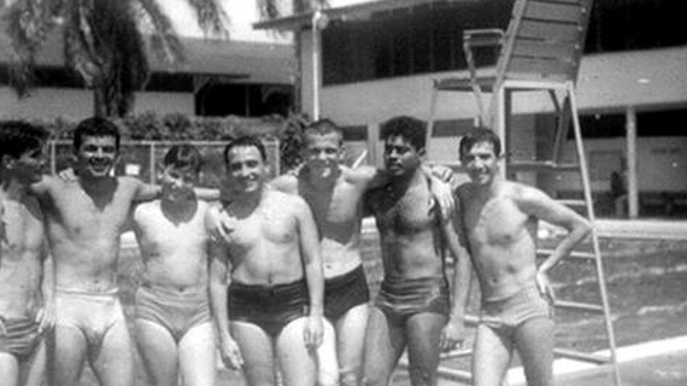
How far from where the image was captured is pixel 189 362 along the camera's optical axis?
568 cm

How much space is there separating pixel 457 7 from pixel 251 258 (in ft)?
88.1

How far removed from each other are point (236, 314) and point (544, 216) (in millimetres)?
1793

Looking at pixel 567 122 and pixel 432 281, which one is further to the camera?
pixel 567 122

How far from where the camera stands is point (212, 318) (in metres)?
5.84

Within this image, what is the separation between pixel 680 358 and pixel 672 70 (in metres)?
19.5

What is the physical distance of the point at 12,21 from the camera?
33.0m

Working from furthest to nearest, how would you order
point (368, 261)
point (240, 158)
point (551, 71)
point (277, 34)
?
point (277, 34), point (368, 261), point (551, 71), point (240, 158)

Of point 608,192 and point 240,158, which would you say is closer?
point 240,158

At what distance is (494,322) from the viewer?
6.10 meters

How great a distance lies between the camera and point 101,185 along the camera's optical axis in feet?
19.2

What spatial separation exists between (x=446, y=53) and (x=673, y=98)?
7284 mm

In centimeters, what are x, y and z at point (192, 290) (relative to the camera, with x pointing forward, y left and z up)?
(580, 79, -51)

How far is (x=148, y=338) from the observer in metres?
5.69

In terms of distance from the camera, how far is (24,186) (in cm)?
551

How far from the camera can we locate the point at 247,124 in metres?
34.8

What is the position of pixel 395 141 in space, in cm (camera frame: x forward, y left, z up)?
(609, -28, 28)

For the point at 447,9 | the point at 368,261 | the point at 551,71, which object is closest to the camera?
the point at 551,71

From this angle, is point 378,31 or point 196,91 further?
point 196,91

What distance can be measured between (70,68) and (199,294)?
1162 inches

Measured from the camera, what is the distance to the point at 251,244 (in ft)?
19.1

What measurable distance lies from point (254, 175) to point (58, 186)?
102 cm

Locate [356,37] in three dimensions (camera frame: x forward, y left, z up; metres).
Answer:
(35.97, -0.43, 5.01)
